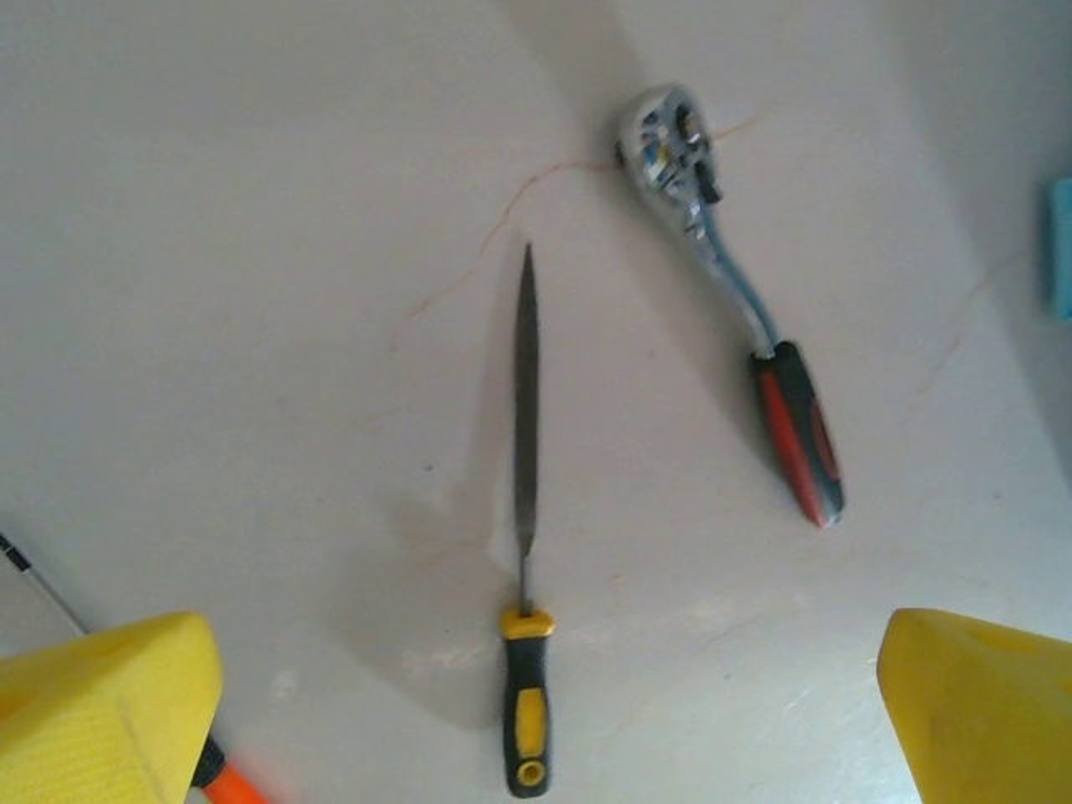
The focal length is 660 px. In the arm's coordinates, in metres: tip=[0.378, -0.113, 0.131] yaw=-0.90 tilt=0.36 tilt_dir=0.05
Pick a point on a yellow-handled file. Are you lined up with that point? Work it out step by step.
Yellow-handled file: pixel (523, 421)
Spot straight below the gripper: (467, 460)
Error right in the picture ≈ 0.017 m
Error up in the picture ≈ 0.012 m
Picture right, in the arm's axes = (cos(yaw), sin(yaw)) = (cos(-0.90), sin(-0.90)) = (0.622, -0.783)
Picture up, in the arm's axes = (-sin(yaw), cos(yaw)) = (0.783, 0.622)
Move = error right · picture right + error up · picture up = 0.017 · (0.622, -0.783) + 0.012 · (0.783, 0.622) = (0.020, -0.006) m
Target = tip + move = (0.378, -0.113) + (0.020, -0.006) = (0.398, -0.119) m
Distance to move = √(0.020² + (-0.006)²) = 0.021 m
Lined up (within 0.02 m)? 0.021 ≥ 0.02, so no
